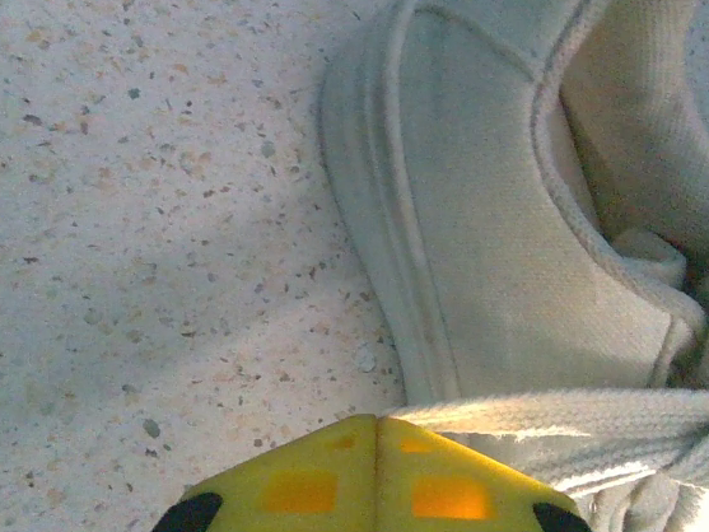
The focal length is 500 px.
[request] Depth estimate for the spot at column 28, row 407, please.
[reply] 5.0 inches
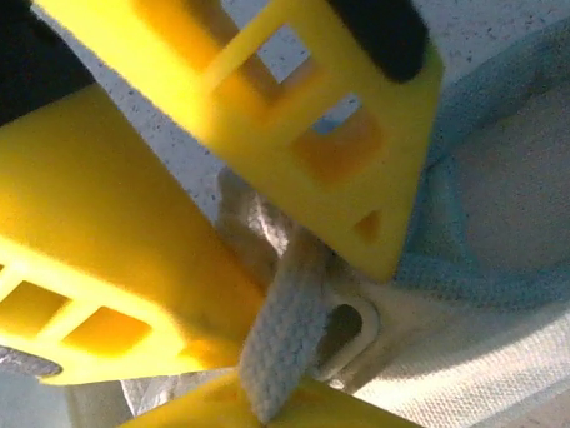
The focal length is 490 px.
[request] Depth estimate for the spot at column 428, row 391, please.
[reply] 3.8 inches
